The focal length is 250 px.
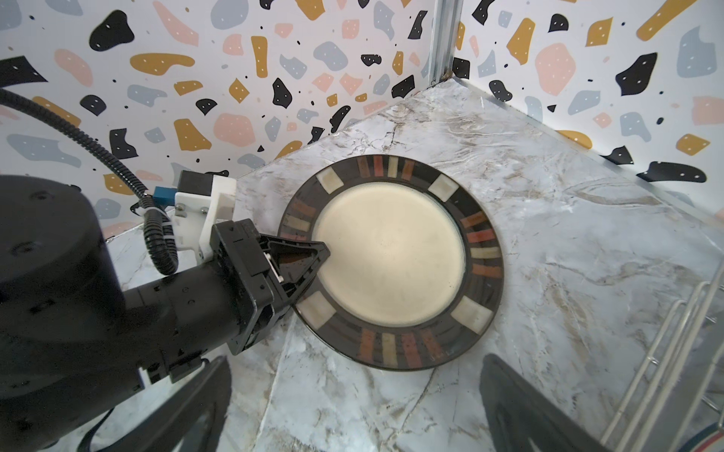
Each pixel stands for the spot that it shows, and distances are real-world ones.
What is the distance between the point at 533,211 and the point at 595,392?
0.172 meters

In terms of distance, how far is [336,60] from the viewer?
42.4cm

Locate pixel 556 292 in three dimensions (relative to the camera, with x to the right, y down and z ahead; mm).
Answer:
(194, 62, 245)

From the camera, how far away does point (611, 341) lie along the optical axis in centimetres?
21.8

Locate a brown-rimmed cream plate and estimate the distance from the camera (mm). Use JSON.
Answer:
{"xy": [391, 262], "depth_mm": 273}

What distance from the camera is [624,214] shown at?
284 mm

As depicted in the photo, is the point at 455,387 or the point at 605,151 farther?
the point at 605,151

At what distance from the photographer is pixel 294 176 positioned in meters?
0.378

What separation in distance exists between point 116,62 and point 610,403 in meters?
0.581

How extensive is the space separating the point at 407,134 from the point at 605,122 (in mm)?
262

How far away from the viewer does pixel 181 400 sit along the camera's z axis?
0.071 meters

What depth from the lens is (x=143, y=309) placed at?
14.8 centimetres

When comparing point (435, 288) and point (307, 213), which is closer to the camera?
point (435, 288)

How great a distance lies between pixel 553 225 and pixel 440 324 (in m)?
0.181

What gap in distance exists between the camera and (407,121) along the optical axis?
1.388ft

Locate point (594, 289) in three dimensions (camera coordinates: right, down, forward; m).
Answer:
(0.228, 0.059, 0.243)

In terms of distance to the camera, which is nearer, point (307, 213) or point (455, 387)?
point (455, 387)

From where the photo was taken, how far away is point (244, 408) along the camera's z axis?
8.65 inches

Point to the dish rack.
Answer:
(666, 371)
